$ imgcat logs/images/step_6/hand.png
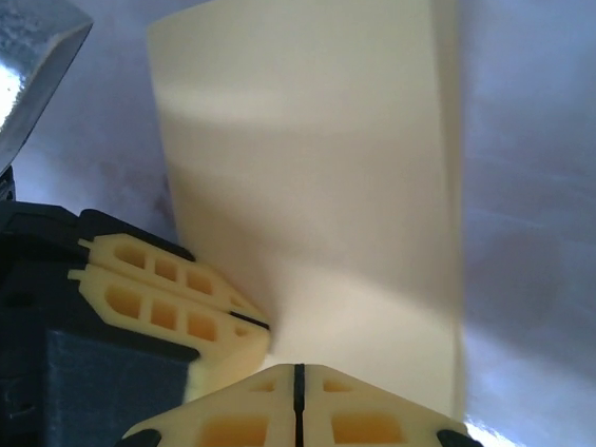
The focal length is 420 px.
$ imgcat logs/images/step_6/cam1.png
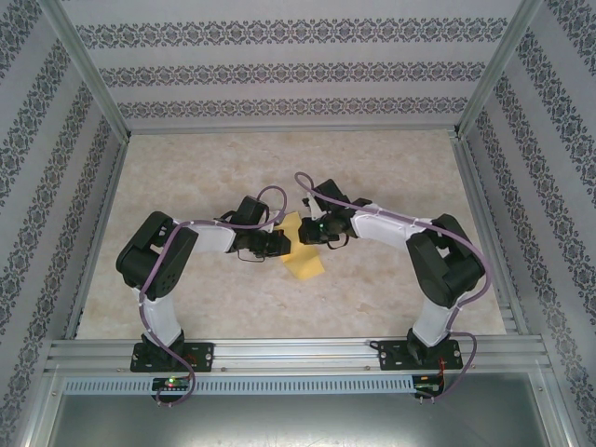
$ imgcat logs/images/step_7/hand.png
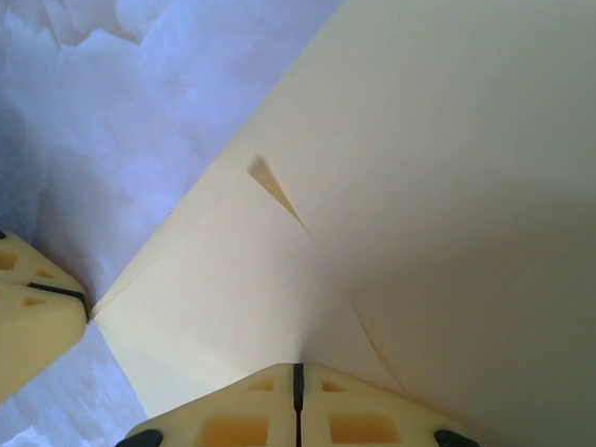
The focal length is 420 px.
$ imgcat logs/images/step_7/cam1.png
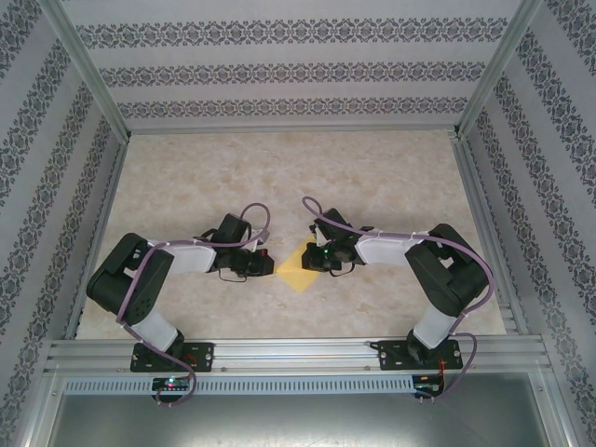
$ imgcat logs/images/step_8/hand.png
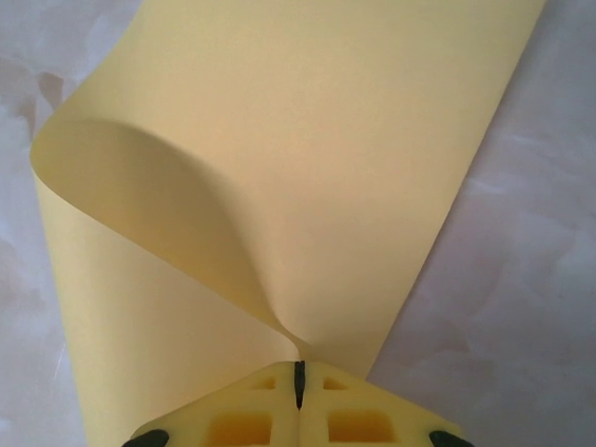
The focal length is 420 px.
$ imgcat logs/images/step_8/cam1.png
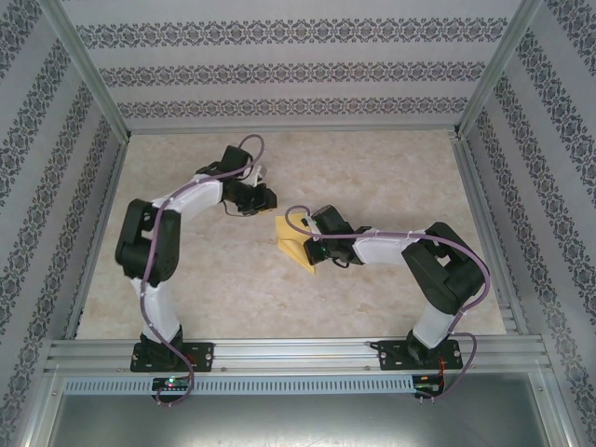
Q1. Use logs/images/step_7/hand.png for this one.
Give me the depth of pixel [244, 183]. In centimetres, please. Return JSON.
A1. {"answer_cm": 9}

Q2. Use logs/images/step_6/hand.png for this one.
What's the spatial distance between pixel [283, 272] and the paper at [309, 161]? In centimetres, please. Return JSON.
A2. {"answer_cm": 4}

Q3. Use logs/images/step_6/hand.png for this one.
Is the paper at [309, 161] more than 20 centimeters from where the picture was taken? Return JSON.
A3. {"answer": false}

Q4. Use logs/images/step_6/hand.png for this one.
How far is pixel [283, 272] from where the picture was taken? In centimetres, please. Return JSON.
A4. {"answer_cm": 14}

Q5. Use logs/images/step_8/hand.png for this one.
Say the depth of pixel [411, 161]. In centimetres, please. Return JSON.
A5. {"answer_cm": 9}

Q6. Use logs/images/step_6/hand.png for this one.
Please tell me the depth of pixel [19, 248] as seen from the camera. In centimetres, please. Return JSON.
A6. {"answer_cm": 11}

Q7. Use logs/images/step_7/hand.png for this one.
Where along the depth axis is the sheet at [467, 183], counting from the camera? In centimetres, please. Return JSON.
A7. {"answer_cm": 7}

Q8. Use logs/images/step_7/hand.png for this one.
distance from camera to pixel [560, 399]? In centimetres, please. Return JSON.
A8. {"answer_cm": 6}

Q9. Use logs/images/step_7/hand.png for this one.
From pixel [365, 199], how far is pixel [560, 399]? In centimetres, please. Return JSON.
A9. {"answer_cm": 4}

